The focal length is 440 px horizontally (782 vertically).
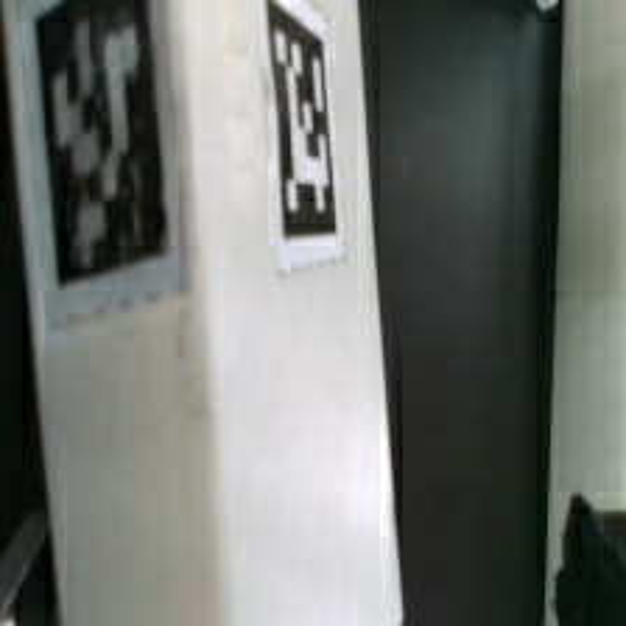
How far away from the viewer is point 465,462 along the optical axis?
0.160 m

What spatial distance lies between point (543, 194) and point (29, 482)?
199mm

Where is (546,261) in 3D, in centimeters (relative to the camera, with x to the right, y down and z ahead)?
(10.3, -1.2, 19.9)

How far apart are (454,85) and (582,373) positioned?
94mm

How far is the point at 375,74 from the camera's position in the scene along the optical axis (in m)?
0.138

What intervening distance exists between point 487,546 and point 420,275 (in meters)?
0.067

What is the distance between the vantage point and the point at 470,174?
16.6cm

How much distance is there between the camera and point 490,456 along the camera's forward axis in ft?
0.556

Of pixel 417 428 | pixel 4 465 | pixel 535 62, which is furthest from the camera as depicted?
pixel 535 62

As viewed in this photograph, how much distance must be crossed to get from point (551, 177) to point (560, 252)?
2.0 centimetres

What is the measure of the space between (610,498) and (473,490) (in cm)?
6.2

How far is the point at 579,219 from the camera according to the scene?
200mm

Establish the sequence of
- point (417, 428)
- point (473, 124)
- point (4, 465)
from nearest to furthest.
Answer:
point (4, 465)
point (417, 428)
point (473, 124)

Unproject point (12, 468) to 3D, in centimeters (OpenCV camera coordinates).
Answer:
(-5.5, 1.6, 8.0)

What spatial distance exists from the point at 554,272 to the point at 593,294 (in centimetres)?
1.7

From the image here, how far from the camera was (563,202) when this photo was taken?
0.207m

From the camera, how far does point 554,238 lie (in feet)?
0.669

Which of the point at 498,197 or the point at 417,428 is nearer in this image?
the point at 417,428

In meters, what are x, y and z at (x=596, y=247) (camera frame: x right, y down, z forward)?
(0.122, -0.015, 0.193)

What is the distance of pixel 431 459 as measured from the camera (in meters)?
0.150

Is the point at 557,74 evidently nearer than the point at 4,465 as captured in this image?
No

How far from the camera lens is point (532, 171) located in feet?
0.633
